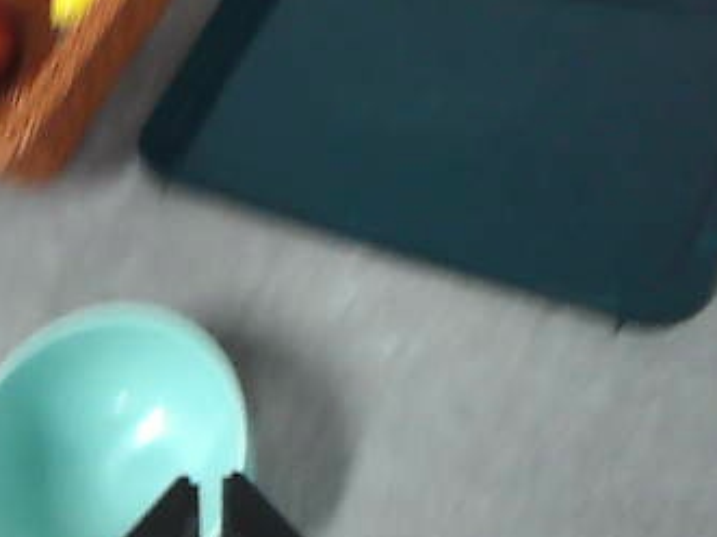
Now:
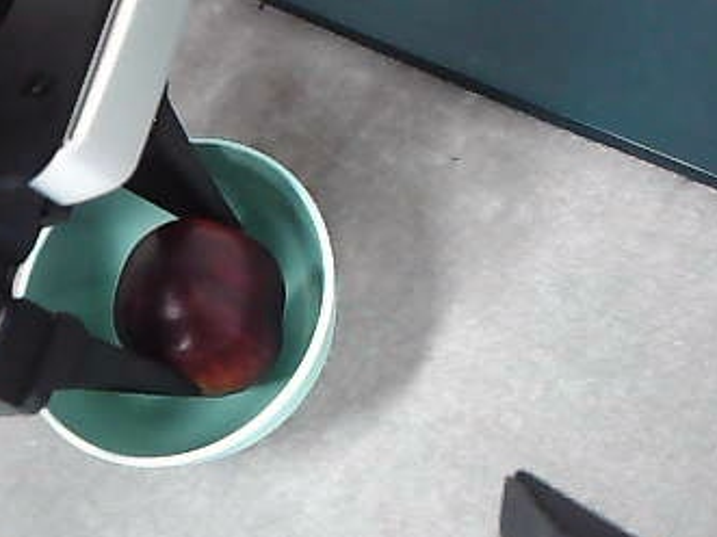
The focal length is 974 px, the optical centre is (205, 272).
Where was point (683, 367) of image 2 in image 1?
[574, 474]
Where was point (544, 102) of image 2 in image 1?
[422, 250]
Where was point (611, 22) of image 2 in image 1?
[470, 177]
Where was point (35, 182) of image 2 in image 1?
moved
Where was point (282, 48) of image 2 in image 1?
[188, 222]
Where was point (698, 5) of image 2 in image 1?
[541, 156]
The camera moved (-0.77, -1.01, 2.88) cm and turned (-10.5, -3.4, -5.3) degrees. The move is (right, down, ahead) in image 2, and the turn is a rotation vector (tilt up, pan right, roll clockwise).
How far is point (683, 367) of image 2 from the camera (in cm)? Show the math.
Same point in image 1: (574, 474)
Lens distortion: small
Without the rotation = (574, 474) rotated by (10.5, 3.4, 5.3) degrees = (620, 331)
Parallax in x = 620 − 683 = -63 px
Pixels from centre = 620 − 205 = 415 px
Depth = (focal length × move right − pixels from centre × move ahead) / parallax = (974 × (-0.77) − 415 × 2.88) / (-63) = (-749.98 − 1195.2) / (-63) = -1945.18 / (-63) = 30.9 cm
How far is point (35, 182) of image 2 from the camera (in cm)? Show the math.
Same point in image 1: it moved, so can't triangulate
Depth by eye ≈ 21.3 cm
